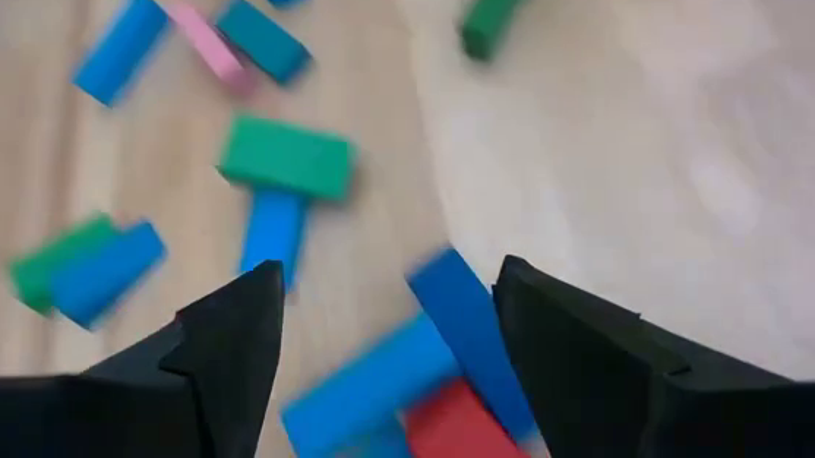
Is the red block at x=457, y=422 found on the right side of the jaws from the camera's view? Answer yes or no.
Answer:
Yes
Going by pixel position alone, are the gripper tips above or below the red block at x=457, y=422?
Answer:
In the photo, the gripper tips are above the red block at x=457, y=422.
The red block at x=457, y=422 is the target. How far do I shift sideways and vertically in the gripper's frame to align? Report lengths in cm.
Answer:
Move 2.7 cm right and 7.4 cm down.
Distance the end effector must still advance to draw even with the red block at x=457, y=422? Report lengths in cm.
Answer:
Roughly 3.0 cm ahead of the tips.
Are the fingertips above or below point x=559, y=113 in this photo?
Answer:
In the photo, the fingertips are below point x=559, y=113.
